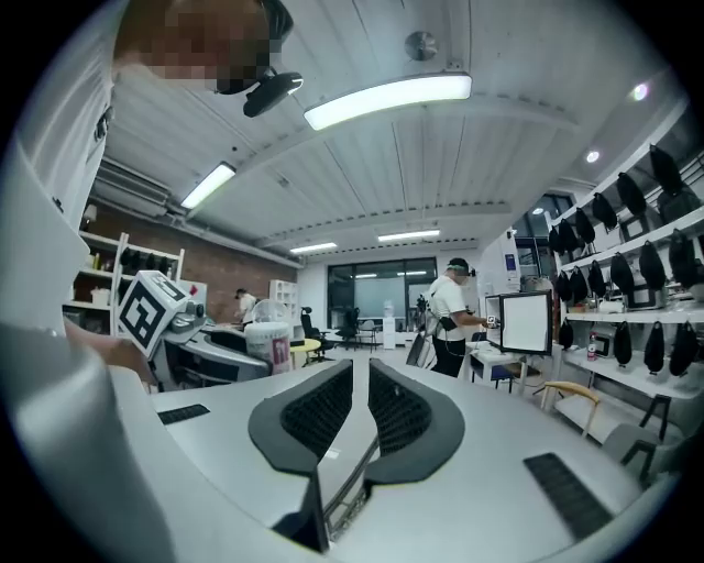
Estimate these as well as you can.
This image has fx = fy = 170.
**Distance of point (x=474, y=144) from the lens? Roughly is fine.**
132 centimetres.

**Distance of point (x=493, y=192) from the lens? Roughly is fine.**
206 centimetres.

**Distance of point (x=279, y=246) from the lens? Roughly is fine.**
452 centimetres.

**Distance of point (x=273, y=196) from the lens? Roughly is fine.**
239 centimetres.

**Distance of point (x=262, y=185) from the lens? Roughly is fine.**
209 centimetres.

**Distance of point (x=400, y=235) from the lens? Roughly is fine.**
314 centimetres.

